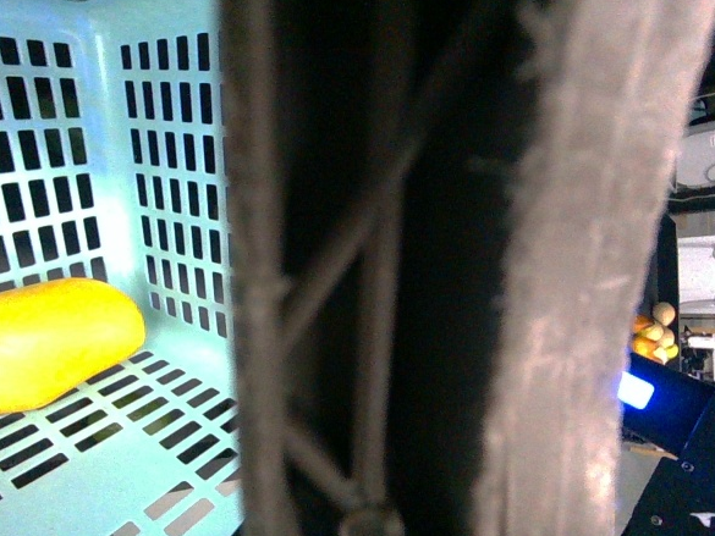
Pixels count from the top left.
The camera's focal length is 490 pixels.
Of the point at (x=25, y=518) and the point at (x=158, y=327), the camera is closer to the point at (x=25, y=518).
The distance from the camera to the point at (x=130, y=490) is 0.229 metres.
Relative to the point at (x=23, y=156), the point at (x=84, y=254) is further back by 0.042 metres.
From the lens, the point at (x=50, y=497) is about 0.221 metres away.
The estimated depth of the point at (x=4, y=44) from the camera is 0.250 metres.
